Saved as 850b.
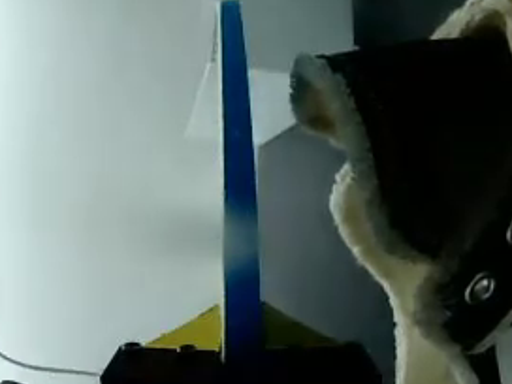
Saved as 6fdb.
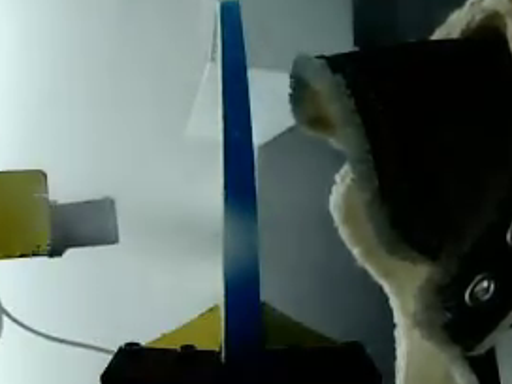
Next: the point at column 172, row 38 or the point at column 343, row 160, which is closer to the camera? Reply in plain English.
Looks like the point at column 343, row 160.
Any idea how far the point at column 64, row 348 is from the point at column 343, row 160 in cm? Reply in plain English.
Estimated: 151 cm.
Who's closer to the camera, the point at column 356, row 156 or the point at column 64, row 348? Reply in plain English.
The point at column 356, row 156 is closer.
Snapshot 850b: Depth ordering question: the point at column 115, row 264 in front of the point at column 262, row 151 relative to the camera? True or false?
false
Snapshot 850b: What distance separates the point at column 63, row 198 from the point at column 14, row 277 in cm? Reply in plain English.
Just about 43 cm.
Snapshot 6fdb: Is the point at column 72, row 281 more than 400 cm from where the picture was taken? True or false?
false
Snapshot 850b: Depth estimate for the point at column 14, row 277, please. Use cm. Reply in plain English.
I'd say 148 cm.
